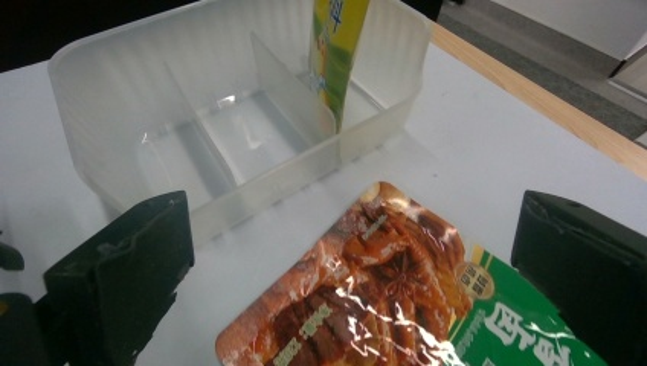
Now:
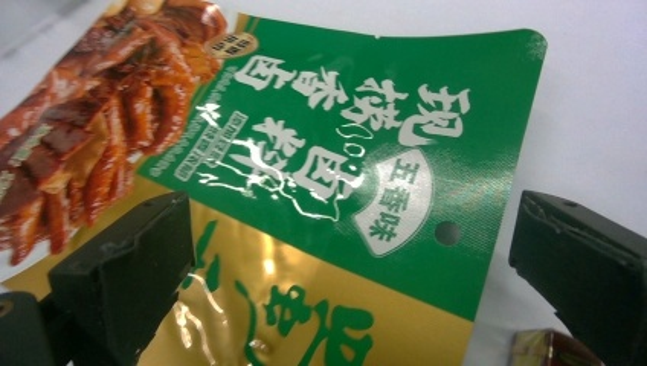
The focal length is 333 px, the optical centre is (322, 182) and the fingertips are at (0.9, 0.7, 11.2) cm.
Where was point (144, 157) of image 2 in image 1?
out of view
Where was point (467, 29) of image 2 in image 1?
out of view
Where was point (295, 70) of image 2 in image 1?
[534, 334]
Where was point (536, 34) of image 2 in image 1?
out of view
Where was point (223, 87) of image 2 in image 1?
[475, 330]
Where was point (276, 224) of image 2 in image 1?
out of view
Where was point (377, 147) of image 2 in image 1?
out of view
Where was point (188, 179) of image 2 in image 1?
out of view
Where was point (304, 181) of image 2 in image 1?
out of view
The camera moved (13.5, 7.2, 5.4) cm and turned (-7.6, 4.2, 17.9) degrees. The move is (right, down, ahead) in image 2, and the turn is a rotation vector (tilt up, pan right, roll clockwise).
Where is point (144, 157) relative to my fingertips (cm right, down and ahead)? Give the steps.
Match in image 1: out of view, so can't triangulate
Depth by eye ≈ 13.7 cm
Right of the camera = (x - centre x) × depth / focal length = (144 - 322) × 13.7 / 333 = -7.3 cm
Down from the camera = (y - centre y) × depth / focal length = (157 - 182) × 13.7 / 333 = -1.0 cm
From the fingertips = (right, down, depth) - fingertips = (-7.3, -1.0, 13.7) - (0.9, 0.7, 11.2) = (-8.2, -1.7, 2.5) cm
Between the fingers? no
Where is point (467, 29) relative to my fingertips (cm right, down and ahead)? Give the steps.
Match in image 1: out of view, so can't triangulate
Depth by eye ≈ 16.3 cm
Right of the camera ≈ 7.2 cm
Down from the camera ≈ -7.6 cm
From the fingertips = (right, down, depth) - fingertips = (7.2, -7.6, 16.3) - (0.9, 0.7, 11.2) = (6.3, -8.3, 5.1) cm
Between the fingers? no
